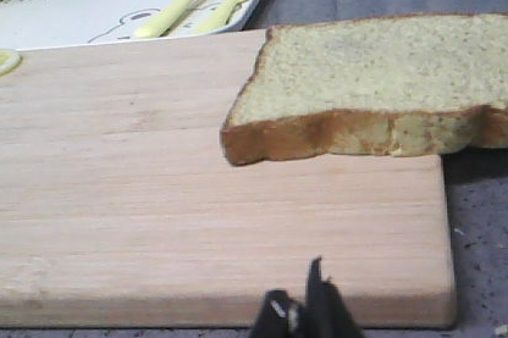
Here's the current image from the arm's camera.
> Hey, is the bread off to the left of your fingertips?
No.
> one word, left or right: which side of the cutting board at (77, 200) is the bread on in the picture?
Right.
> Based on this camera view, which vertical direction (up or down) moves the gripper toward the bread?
Up.
